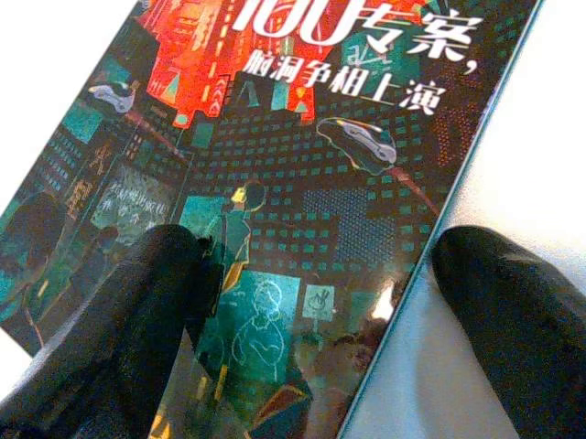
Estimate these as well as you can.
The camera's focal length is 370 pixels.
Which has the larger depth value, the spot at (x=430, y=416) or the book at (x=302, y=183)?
book at (x=302, y=183)
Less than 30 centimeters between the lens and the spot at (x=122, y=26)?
yes
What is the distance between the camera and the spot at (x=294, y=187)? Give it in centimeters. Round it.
10
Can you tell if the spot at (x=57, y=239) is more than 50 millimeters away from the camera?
yes
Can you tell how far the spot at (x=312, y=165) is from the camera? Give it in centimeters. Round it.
10
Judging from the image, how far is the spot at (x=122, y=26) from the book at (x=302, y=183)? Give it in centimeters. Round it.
11
